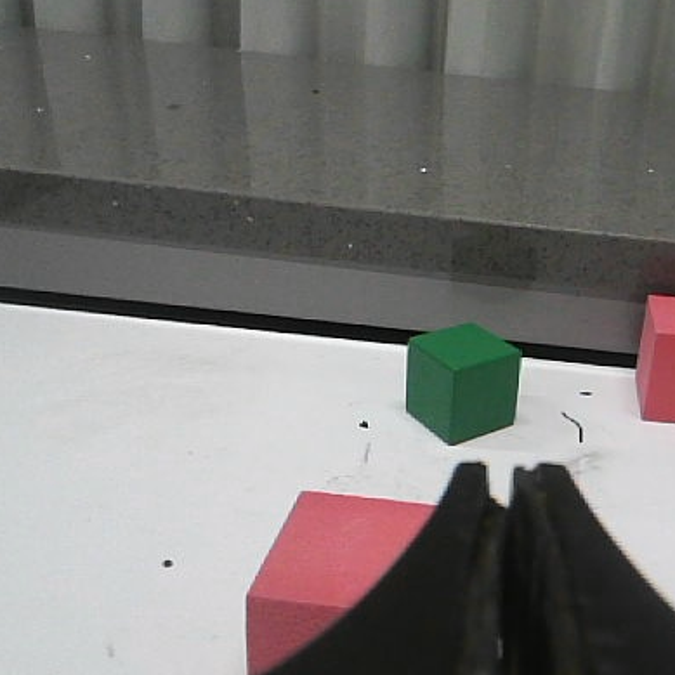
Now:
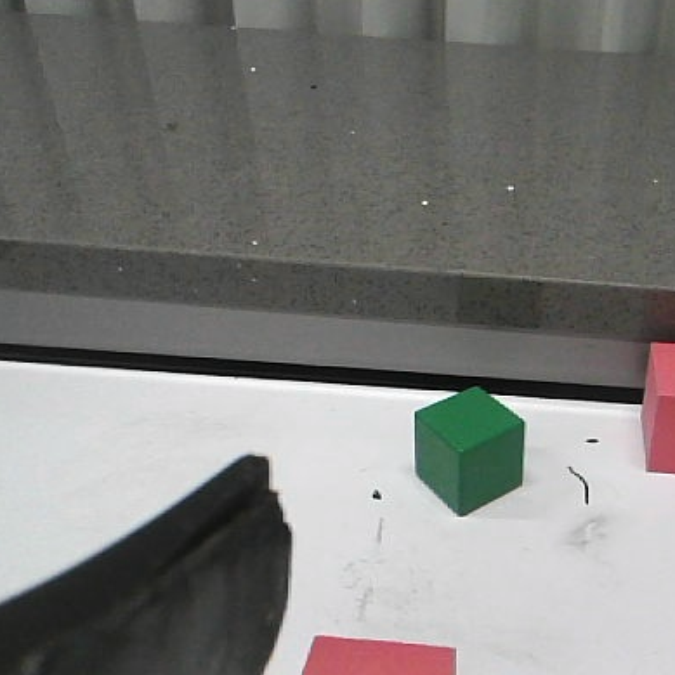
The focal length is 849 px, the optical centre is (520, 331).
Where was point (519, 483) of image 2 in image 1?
[511, 422]
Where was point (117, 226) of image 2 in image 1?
[114, 166]
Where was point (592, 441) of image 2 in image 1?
[586, 394]
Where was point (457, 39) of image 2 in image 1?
[455, 71]
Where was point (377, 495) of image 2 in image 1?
[364, 425]
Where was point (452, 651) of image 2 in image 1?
hidden
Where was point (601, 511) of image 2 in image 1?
[595, 448]
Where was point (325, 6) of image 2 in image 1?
[330, 33]
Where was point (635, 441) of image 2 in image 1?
[630, 396]
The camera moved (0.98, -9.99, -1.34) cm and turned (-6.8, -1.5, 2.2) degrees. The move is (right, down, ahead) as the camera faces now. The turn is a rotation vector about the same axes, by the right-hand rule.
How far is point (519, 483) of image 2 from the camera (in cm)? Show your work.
Match in image 1: (511, 422)
Lens distortion: small
With the camera's turn undone = (511, 422) rotated by (6.8, 1.5, -2.2) degrees = (535, 321)
Shift in y = 321 - 483 = -162 px
Pixels from centre = 321 - 331 = -10 px
Depth = (focal length * move down - pixels from centre * move ahead) / shift = (849 * (-9.99) - (-10) * (-1.34)) / (-162) = (-8481.51 - 13.4) / (-162) = -8494.91 / (-162) = 52.4 cm
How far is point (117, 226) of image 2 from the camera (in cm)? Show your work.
Match in image 1: (114, 166)
Lens distortion: small
With the camera's turn undone = (114, 166) rotated by (6.8, 1.5, -2.2) degrees = (121, 77)
Shift in y = 77 - 226 = -149 px
Pixels from centre = 77 - 331 = -254 px
Depth = (focal length * move down - pixels from centre * move ahead) / shift = (849 * (-9.99) - (-254) * (-1.34)) / (-149) = (-8481.51 - 340.36) / (-149) = -8821.87 / (-149) = 59.2 cm
